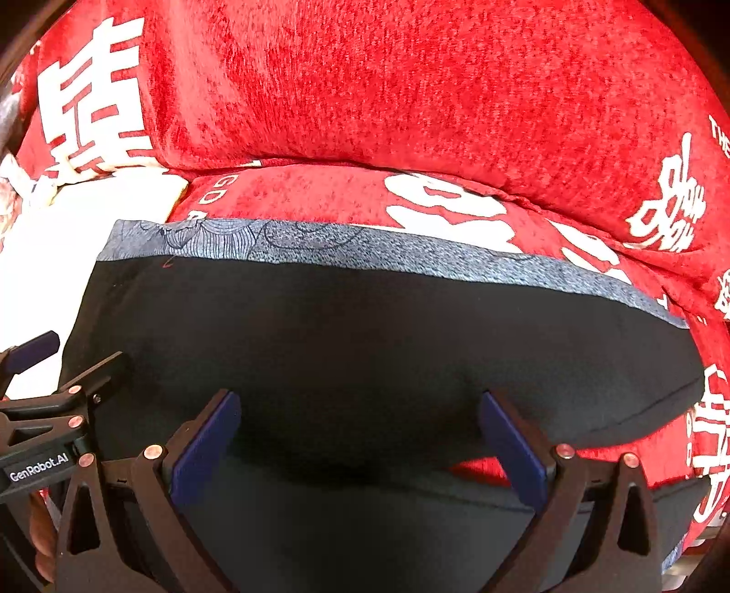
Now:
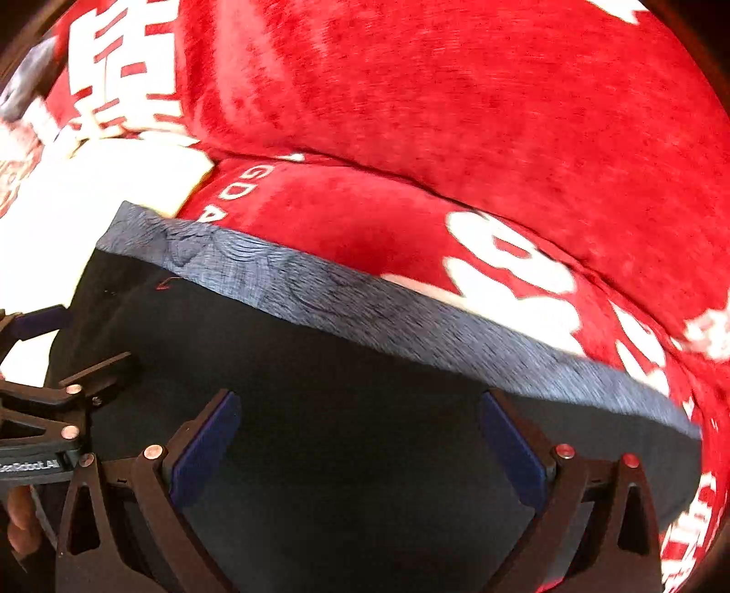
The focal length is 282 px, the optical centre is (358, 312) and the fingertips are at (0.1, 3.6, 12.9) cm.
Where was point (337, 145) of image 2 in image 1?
[286, 145]
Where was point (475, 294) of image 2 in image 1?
[413, 225]
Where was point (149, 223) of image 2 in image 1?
[145, 229]
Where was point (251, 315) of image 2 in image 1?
[240, 267]
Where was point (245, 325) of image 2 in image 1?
[234, 277]
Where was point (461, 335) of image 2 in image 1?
[404, 245]
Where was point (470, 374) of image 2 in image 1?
[419, 270]
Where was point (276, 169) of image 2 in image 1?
[241, 175]
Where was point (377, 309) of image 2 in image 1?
[336, 241]
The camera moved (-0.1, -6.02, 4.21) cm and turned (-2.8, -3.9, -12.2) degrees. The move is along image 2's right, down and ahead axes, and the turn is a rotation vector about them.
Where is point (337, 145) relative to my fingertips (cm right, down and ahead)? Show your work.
Match in image 1: (286, 145)
Lens distortion: too large to triangulate
Depth ≈ 21.2 cm
Right of the camera ≈ -1.8 cm
Down from the camera ≈ -14.3 cm
From the fingertips = (right, down, depth) - fingertips = (-1.8, -14.3, 21.2) - (0.1, 3.6, 12.9) = (-1.9, -17.9, 8.3) cm
Between the fingers? no
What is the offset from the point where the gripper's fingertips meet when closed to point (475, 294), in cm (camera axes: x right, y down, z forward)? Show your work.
Match in image 1: (413, 225)
Lens distortion: small
With the camera's turn undone = (413, 225) rotated by (2.8, 3.9, 12.2) degrees = (453, 224)
Parallax in y = 224 - 294 = -70 px
Pixels from centre = 224 - 312 = -88 px
Depth = (focal length * move down - pixels from centre * move ahead) / parallax = (282 * (-6.02) - (-88) * 4.21) / (-70) = (-1697.64 - (-370.48)) / (-70) = -1327.16 / (-70) = 19.0 cm
Right of the camera ≈ 8.4 cm
Down from the camera ≈ -1.2 cm
From the fingertips = (right, down, depth) - fingertips = (8.4, -1.2, 19.0) - (0.1, 3.6, 12.9) = (8.3, -4.8, 6.1) cm
Between the fingers? no
